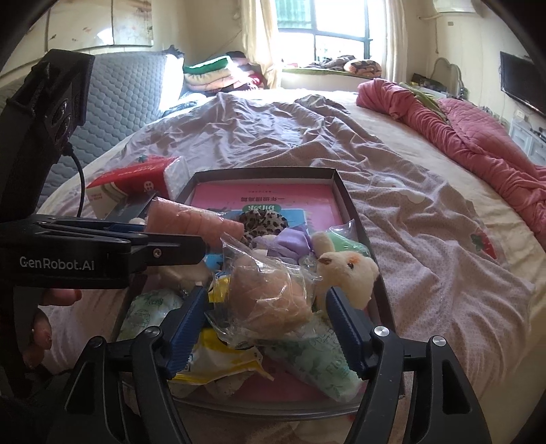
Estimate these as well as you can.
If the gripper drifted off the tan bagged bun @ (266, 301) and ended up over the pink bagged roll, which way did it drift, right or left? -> left
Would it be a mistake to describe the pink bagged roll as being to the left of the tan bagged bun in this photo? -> no
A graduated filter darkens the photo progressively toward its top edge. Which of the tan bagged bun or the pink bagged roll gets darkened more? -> the pink bagged roll
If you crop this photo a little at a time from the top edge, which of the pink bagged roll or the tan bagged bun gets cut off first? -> the pink bagged roll
